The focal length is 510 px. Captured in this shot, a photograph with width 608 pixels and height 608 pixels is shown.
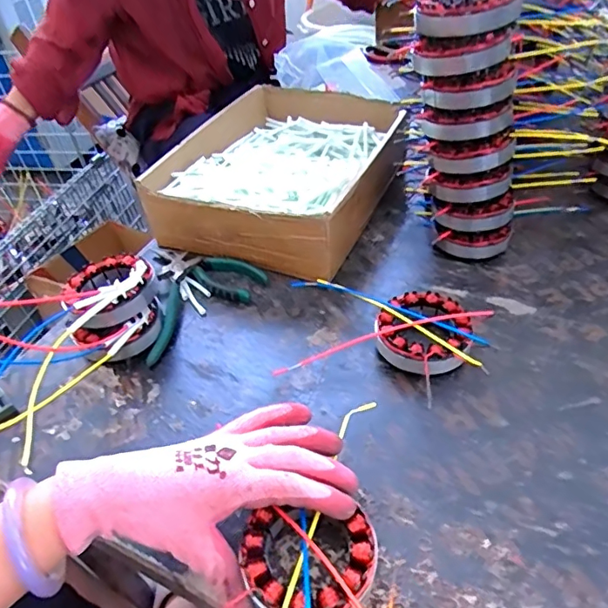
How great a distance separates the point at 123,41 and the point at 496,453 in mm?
952

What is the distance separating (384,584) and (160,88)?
39.54 inches

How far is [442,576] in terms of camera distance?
13.03 inches

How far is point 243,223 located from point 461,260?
0.249 m

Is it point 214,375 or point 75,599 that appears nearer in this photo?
point 75,599

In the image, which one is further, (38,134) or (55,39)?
(38,134)

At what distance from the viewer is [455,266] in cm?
57.2

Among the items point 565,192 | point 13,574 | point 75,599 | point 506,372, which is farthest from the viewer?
point 565,192

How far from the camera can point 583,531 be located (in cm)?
34.4

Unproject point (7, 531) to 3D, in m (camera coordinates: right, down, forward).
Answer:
(-0.164, 0.126, 0.280)

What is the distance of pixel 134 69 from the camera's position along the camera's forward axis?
3.321ft

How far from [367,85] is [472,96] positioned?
25.8cm

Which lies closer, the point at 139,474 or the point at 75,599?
the point at 139,474

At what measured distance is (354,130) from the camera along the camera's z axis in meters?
0.729

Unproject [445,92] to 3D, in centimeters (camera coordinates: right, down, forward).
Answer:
(13.2, -19.7, 47.3)

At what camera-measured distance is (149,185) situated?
0.587 meters

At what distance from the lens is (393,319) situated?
47.1 centimetres

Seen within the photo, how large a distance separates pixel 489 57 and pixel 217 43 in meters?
0.677

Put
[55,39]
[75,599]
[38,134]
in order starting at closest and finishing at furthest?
[75,599] < [55,39] < [38,134]

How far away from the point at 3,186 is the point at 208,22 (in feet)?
2.764

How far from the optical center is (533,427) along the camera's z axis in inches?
15.99

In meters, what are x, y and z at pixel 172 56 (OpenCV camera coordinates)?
(-0.254, -0.481, 0.983)

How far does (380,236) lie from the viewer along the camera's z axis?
0.618 metres
